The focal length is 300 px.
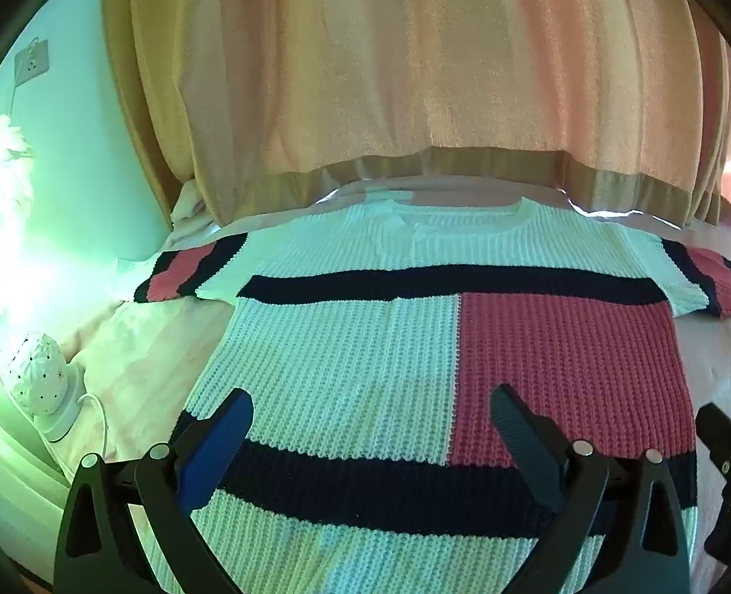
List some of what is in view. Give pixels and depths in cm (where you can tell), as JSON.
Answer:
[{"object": "pillow", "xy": [146, 345], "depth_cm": 28.8}, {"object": "knit sweater", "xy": [419, 355], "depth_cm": 21.7}, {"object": "white perforated lamp", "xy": [38, 379]}, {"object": "orange curtain", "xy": [395, 87], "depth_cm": 33.9}]

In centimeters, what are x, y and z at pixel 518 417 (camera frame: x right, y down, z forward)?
(5.0, 3.9, 8.1)

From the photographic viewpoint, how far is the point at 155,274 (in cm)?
40.5

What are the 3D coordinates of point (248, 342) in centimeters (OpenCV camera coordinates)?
(-11.1, 4.3, 26.1)

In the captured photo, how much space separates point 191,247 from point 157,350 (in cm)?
24.9

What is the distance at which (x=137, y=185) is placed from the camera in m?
0.438

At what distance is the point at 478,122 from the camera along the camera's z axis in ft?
1.178

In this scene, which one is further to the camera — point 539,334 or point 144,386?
point 144,386

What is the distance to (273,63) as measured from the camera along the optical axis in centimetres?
31.3

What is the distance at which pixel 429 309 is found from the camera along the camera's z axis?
9.84 inches

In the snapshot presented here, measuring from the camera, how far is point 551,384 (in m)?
0.172

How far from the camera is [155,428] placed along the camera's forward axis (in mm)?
199

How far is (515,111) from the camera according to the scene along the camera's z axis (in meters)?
0.330

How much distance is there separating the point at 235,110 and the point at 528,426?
484 millimetres

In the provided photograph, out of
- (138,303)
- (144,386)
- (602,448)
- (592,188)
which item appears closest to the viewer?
(602,448)

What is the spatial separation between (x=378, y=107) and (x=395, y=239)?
0.206m

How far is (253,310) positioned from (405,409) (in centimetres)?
18.8

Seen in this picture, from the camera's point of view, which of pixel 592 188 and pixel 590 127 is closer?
pixel 590 127
